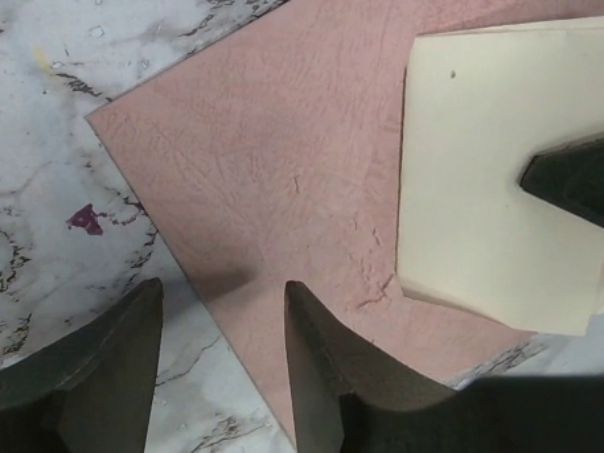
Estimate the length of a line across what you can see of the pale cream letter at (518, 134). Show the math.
Real size ≈ 10.2 cm
Endpoints: (496, 320), (532, 23)
Size in the image = sqrt((532 - 496)^2 + (320 - 23)^2) = 299 px
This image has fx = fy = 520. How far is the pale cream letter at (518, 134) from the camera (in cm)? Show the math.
Depth = focal length * real size / size in the image = 520 * 10.2 / 299 = 17.7 cm
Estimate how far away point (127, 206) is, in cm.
13.9
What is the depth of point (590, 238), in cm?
17.1
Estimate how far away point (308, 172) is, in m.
0.157
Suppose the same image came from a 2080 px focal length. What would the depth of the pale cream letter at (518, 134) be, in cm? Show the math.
Depth = focal length * real size / size in the image = 2080 * 10.2 / 299 = 71.0 cm
